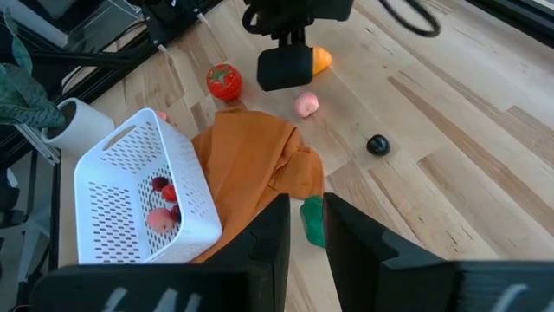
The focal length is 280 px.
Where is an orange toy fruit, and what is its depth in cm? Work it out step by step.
Position in the image: (322, 55)
Edges: (321, 47), (322, 70)
Apparent span = sqrt((322 - 321)^2 + (70 - 47)^2) = 23 px
True span ≈ 3.1 cm
Distance from the camera = focal length * true span / apparent span = 280 * 3.1 / 23 = 37.7 cm
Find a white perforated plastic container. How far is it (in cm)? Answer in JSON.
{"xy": [144, 152], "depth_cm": 42.1}
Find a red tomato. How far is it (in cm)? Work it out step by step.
Position in the image: (223, 79)
Edges: (224, 64), (224, 100)
Apparent span = 100 - 64 = 36 px
True span ≈ 5.4 cm
Distance from the camera = focal length * true span / apparent span = 280 * 5.4 / 36 = 42.0 cm
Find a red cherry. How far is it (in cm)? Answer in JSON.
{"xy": [160, 181], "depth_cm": 40.6}
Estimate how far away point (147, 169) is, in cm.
44.3
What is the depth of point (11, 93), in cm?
41.6
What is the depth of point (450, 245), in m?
0.261
